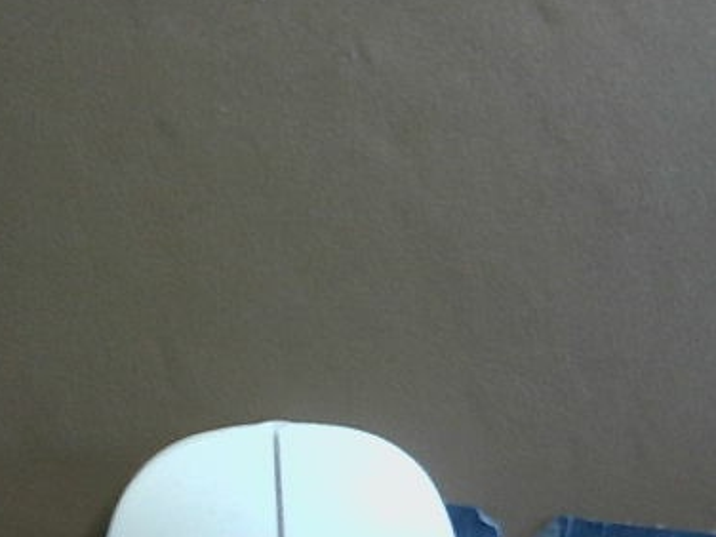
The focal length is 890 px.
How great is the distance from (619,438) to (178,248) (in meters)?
0.081

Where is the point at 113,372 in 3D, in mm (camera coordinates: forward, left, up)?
(146, 41, -17)

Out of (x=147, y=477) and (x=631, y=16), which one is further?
(x=631, y=16)

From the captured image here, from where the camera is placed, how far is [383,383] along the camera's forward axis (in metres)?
0.150

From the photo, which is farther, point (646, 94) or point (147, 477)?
point (646, 94)

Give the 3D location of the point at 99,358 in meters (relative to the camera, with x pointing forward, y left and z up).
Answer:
(0.145, 0.043, -0.015)

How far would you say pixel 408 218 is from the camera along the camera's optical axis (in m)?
0.151

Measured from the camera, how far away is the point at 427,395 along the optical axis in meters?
0.151

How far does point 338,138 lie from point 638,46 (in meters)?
0.053

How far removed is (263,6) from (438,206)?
0.045m

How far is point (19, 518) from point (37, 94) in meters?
0.071

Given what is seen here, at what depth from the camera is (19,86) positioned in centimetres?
14.4

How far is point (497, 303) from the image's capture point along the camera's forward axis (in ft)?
0.499

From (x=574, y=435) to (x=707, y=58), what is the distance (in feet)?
0.222

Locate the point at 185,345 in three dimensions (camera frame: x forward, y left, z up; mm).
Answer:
(147, 29, -13)

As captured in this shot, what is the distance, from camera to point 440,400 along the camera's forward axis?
151mm

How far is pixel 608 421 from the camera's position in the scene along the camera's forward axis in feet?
0.506

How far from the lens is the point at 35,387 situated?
0.473 ft

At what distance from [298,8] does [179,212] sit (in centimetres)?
4.0

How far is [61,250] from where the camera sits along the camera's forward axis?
5.69 inches
